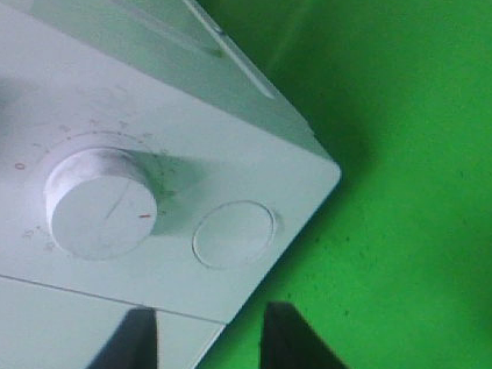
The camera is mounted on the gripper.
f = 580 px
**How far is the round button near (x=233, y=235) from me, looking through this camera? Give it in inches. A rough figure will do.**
About 9 inches.

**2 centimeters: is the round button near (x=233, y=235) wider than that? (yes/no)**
Yes

